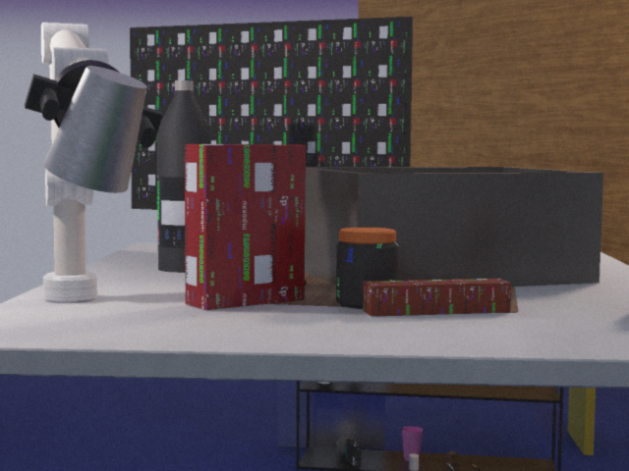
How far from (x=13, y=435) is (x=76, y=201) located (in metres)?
2.820

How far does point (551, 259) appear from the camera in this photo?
152.7cm

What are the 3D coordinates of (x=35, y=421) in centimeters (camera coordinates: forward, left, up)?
(408.8, 112.6, -75.3)

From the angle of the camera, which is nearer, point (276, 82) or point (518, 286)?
point (518, 286)

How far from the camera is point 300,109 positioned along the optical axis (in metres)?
1.849

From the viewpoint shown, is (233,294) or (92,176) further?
(233,294)

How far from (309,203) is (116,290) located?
1.163 ft

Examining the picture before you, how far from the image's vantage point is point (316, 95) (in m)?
1.834

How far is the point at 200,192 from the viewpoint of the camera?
1.278 m

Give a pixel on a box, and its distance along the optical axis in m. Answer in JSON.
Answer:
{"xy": [244, 225], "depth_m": 1.303}

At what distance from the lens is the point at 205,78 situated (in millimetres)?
1918

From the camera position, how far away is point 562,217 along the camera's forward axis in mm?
1526

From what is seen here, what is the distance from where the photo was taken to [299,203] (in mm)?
1350

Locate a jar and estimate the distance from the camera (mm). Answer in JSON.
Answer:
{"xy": [364, 262], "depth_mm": 1289}

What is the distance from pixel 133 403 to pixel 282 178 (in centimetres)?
323.0

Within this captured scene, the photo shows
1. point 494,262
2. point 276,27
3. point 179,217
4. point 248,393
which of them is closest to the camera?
point 494,262

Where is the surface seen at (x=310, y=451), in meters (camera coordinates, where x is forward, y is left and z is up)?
(3.690, 0.016, -0.791)

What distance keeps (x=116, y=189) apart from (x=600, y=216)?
0.879m

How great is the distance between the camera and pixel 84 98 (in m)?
0.896
